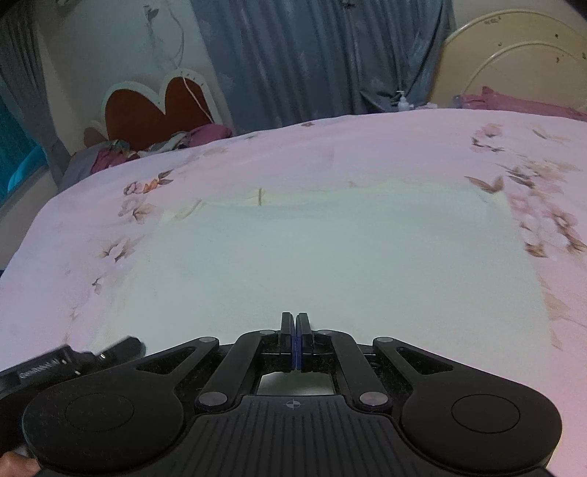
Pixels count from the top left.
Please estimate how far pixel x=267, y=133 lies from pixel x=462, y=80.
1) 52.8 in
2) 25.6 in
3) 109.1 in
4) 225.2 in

1

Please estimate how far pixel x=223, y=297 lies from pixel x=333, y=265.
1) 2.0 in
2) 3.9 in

2

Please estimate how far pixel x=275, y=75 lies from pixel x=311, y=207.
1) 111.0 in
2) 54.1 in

2

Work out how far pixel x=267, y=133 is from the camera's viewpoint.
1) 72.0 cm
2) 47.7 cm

2

